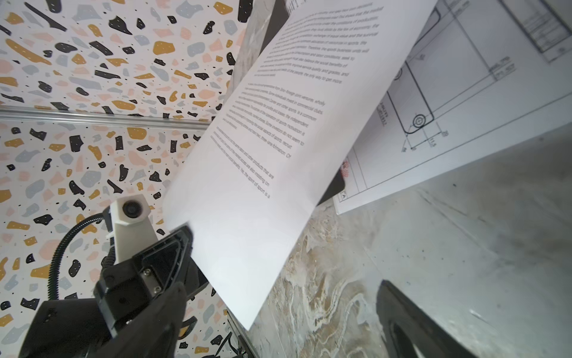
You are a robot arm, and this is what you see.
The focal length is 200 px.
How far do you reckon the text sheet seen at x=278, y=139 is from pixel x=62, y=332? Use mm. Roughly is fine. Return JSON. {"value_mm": 287}
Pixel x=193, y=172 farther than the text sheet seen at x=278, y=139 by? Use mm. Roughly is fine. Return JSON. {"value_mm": 57}
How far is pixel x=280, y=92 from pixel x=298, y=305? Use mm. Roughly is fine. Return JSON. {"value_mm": 269}
